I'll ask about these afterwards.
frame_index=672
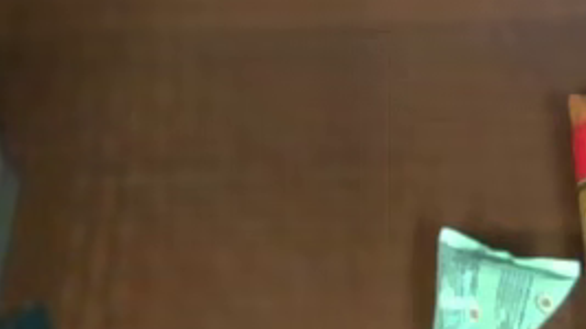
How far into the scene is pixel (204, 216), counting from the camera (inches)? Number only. 19.9
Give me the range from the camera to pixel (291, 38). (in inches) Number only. 21.6
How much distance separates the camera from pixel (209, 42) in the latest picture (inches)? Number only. 22.1
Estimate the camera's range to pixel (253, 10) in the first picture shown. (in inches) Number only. 22.3
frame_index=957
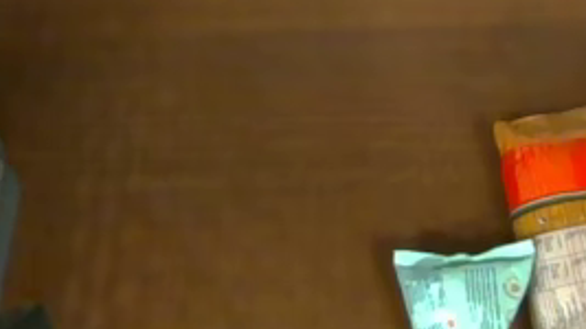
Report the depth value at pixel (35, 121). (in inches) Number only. 22.4
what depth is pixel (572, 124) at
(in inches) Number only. 17.6
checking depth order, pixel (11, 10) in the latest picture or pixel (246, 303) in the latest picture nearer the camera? pixel (246, 303) in the latest picture
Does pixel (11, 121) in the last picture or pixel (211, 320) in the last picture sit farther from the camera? pixel (11, 121) in the last picture
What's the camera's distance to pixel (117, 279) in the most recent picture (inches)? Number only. 19.8
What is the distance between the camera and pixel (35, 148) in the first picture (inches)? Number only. 21.9
